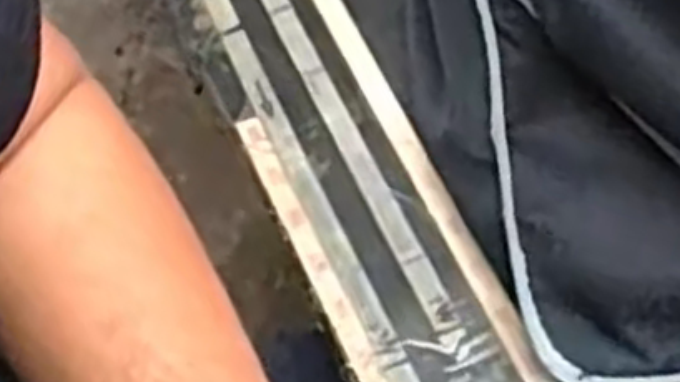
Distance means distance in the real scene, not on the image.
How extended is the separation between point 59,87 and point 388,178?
0.577ft

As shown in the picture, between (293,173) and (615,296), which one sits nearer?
(615,296)

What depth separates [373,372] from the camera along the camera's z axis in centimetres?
49.5

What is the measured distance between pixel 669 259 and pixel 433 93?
0.454 feet

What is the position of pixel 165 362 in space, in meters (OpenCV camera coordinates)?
(-0.056, 0.055, 0.375)

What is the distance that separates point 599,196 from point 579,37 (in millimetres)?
68

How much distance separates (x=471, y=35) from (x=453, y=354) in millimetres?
139

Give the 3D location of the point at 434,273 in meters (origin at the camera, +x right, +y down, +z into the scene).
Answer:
(0.043, 0.037, 0.517)

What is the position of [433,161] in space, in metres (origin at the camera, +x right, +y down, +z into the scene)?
(0.044, -0.014, 0.540)

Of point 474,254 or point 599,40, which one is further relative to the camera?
point 474,254

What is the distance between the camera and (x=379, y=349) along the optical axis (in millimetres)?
499

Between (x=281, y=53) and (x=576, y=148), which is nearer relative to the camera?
(x=576, y=148)

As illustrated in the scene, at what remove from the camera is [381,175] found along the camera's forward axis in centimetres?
54.4

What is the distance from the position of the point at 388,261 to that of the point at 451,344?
0.160ft

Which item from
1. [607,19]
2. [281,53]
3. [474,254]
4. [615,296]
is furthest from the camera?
[281,53]

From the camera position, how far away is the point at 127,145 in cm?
43.5

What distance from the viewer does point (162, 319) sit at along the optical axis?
38.8cm

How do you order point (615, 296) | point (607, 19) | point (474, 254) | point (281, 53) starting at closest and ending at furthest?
1. point (607, 19)
2. point (615, 296)
3. point (474, 254)
4. point (281, 53)

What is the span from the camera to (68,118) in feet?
1.39

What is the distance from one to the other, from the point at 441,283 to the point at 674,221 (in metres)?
0.11

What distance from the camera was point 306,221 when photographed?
534 millimetres

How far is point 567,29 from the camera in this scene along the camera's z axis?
1.443ft

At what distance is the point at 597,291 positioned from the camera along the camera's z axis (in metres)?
0.46
